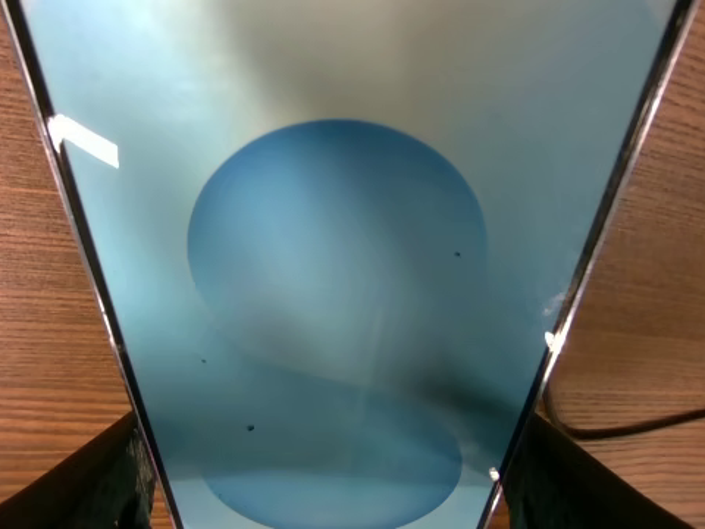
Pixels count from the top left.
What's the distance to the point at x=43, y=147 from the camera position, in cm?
about 12.2 cm
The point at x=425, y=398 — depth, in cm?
about 7.5 cm
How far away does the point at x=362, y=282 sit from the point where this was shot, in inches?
about 2.5 in
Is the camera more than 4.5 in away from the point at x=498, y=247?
no
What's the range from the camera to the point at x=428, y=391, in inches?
about 2.9 in
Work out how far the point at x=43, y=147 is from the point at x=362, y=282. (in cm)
about 10.6 cm
